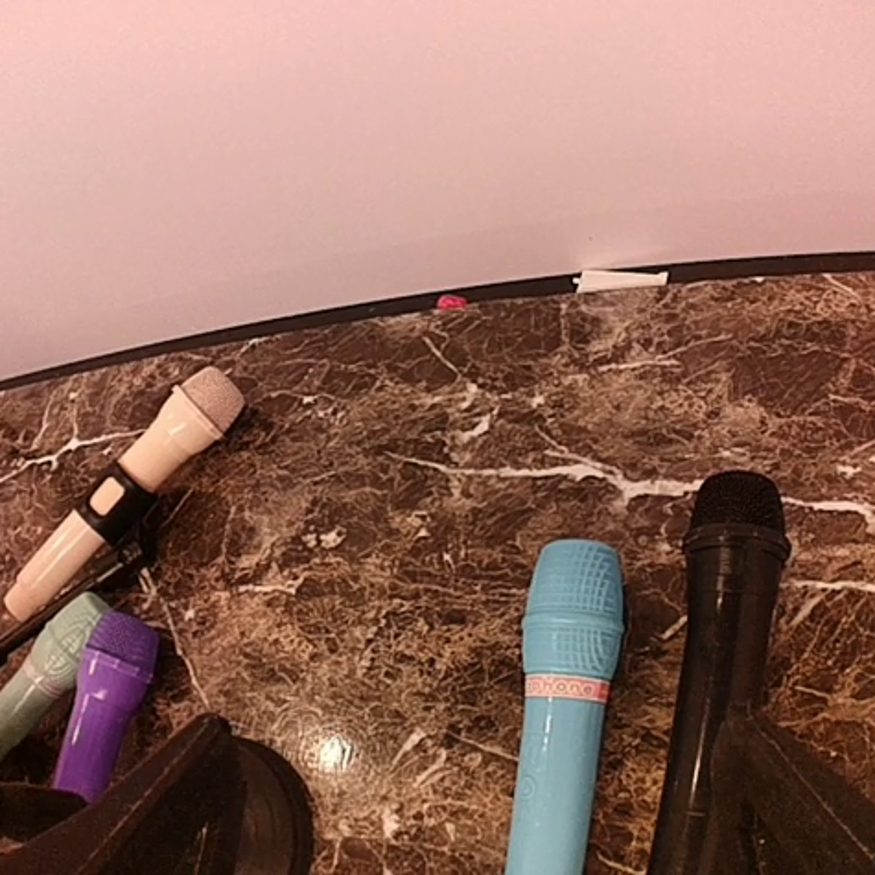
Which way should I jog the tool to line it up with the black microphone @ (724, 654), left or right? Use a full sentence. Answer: Relative to the gripper, the black microphone @ (724, 654) is on the right.
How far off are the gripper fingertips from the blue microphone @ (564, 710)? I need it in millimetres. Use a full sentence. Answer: The blue microphone @ (564, 710) sits 162 millimetres from the gripper's fingertips.
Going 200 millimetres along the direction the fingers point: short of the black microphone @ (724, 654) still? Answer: No.
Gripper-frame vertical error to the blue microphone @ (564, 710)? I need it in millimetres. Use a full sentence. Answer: The up/down offset of the blue microphone @ (564, 710) from the tool axis, in the gripper's own frame, is 117 millimetres down.
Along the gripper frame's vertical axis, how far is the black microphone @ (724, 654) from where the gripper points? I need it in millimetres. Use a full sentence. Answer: The up/down move of the end effector in its own frame that lines it up with the black microphone @ (724, 654) is 92 millimetres down.
